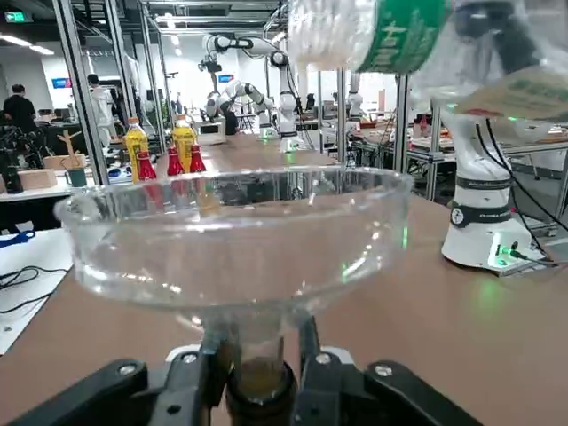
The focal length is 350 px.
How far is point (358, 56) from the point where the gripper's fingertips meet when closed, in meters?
0.182

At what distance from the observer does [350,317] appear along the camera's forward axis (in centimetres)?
64.8

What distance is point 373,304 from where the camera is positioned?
68.1 cm

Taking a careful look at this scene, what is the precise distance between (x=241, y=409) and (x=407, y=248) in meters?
0.841

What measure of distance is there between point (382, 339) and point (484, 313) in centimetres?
20.7

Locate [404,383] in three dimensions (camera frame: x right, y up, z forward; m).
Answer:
(0.033, -0.046, 0.095)

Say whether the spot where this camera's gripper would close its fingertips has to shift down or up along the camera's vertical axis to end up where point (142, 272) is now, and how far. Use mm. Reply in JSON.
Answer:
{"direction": "up", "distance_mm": 36}

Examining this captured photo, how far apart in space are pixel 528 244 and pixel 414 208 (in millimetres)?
464

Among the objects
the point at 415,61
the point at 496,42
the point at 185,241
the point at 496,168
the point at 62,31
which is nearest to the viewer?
the point at 185,241

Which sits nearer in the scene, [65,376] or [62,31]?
[65,376]

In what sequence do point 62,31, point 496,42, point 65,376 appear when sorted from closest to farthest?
point 496,42
point 65,376
point 62,31

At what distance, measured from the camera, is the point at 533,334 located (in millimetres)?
570

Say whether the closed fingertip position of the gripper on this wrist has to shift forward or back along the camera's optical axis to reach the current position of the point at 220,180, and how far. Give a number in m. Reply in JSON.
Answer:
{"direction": "forward", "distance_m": 0.059}

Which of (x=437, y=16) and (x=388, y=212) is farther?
(x=437, y=16)

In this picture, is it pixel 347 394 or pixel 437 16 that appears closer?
pixel 347 394

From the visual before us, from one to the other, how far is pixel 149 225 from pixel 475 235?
81.7cm

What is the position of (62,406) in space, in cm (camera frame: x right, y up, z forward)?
(-5.6, -4.8, 8.6)

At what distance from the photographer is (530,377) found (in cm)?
48.8

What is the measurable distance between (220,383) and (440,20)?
232mm

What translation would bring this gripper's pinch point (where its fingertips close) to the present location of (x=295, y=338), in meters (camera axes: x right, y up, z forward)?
(0.026, -0.153, 0.425)

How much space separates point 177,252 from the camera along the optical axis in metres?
0.091

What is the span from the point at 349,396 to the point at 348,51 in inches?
8.32

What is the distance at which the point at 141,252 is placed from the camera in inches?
3.66

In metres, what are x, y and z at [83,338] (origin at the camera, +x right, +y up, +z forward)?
(-0.371, -0.222, 0.629)

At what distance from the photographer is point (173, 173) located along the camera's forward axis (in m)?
1.084

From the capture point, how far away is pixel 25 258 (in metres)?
0.988

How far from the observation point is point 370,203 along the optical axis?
0.327 ft
